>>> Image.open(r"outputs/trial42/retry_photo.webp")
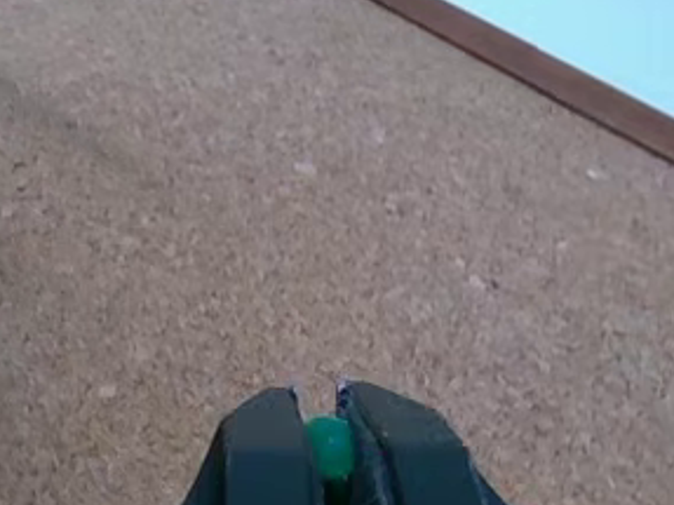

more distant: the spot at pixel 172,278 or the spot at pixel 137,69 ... the spot at pixel 137,69
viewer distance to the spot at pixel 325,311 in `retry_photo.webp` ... 7.7 inches
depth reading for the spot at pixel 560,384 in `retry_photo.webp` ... 7.4 inches
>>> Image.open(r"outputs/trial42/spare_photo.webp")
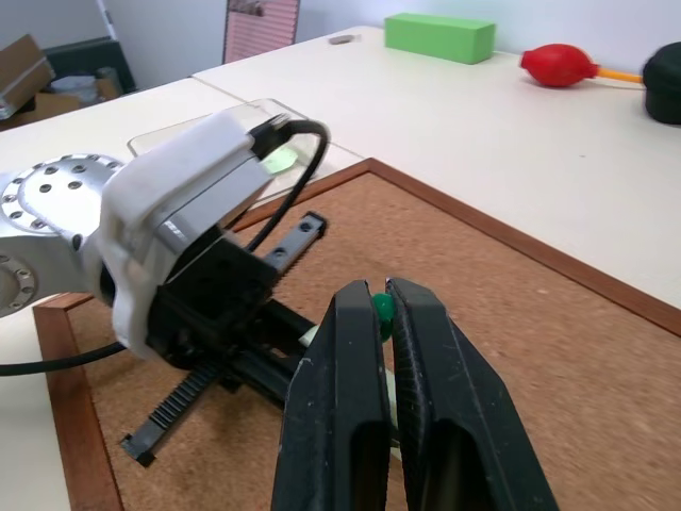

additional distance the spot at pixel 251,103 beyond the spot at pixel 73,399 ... 13.3 inches
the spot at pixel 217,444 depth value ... 7.5 inches
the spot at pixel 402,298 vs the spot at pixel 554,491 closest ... the spot at pixel 402,298
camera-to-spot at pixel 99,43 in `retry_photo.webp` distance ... 10.7 inches
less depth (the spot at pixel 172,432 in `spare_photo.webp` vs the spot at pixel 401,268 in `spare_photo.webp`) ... the spot at pixel 172,432 in `spare_photo.webp`
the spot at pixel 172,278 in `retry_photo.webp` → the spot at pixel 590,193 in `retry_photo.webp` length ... 4.3 inches
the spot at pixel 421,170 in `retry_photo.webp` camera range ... 9.5 inches
